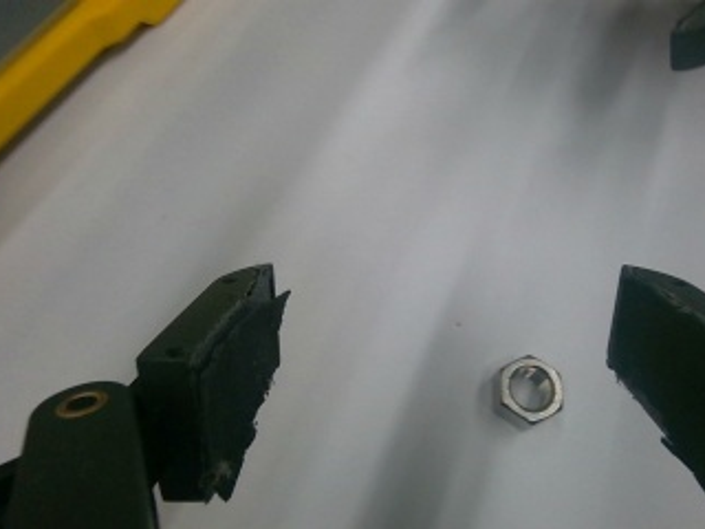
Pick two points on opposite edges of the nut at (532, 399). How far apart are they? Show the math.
Actual span ≈ 2.1 cm
Endpoints: (532, 358), (532, 424)
Span in pixels = 424 − 358 = 66 px
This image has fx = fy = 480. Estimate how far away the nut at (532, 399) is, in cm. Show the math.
Depth = focal length × actual span ÷ span in pixels = 480 × 2.1 ÷ 66 = 15.3 cm
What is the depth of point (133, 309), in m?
0.177
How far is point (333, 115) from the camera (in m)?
0.225
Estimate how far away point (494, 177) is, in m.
0.211
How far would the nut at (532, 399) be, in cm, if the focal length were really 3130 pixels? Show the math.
Depth = focal length × actual span ÷ span in pixels = 3130 × 2.1 ÷ 66 = 99.6 cm
